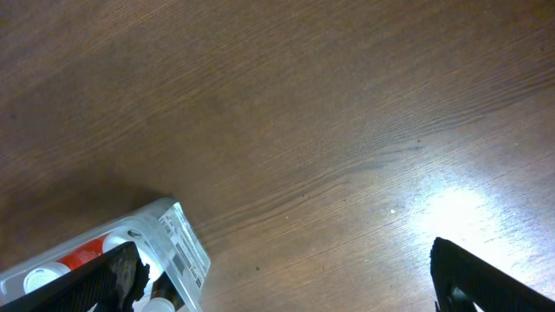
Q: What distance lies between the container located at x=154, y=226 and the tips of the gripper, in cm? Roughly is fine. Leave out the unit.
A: 22
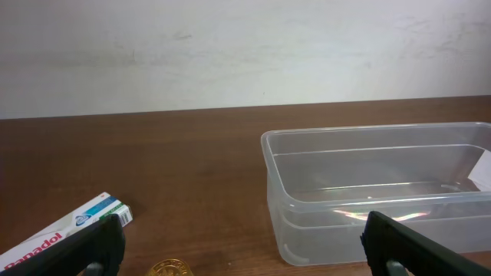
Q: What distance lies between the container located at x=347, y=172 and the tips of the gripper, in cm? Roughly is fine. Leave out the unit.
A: 29
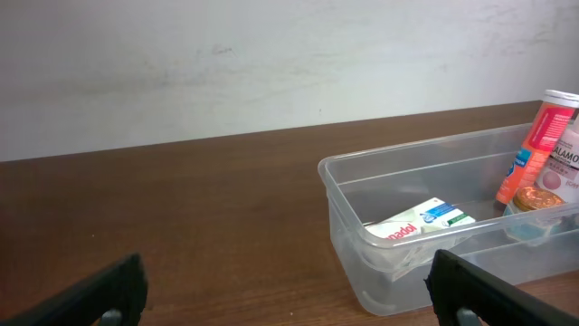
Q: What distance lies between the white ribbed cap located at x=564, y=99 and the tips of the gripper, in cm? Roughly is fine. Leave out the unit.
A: 37
